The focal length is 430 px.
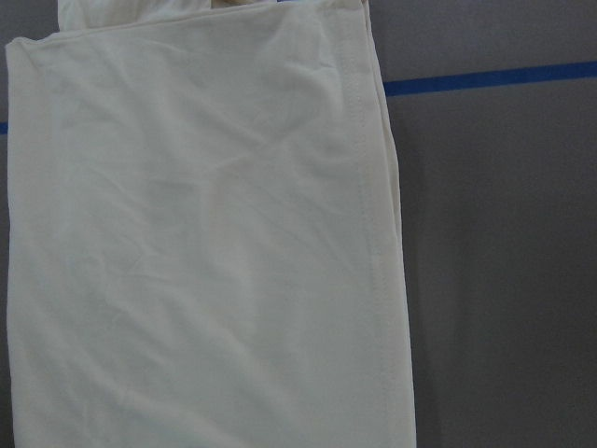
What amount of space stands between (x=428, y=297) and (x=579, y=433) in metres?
0.124

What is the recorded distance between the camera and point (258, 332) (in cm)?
30.5

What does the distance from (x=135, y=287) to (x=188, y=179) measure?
0.091 m

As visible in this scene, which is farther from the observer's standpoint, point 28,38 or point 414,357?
point 28,38

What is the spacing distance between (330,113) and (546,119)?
139 millimetres

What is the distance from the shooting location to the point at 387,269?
0.284 metres

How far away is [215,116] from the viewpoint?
30.9cm

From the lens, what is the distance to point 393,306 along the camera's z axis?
0.930ft

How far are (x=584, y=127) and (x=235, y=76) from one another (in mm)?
233

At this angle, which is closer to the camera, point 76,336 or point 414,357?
point 414,357

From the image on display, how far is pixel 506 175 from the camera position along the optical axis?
0.281 meters

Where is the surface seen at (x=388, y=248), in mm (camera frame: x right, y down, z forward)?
(58, 17, 284)

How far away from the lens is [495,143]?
28.3 cm

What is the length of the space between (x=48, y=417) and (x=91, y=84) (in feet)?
0.838

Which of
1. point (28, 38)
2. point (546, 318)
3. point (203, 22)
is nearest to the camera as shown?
point (546, 318)

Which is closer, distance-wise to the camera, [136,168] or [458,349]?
[458,349]

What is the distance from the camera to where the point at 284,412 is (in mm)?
298

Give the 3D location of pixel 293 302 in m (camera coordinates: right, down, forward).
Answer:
(-0.004, 0.056, 0.302)

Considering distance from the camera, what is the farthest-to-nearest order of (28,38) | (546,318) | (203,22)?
(28,38), (203,22), (546,318)

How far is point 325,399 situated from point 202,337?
0.319 ft

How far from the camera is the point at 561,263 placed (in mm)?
274

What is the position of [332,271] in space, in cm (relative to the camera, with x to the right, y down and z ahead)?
(2.3, 3.3, 29.7)

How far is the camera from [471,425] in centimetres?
28.2
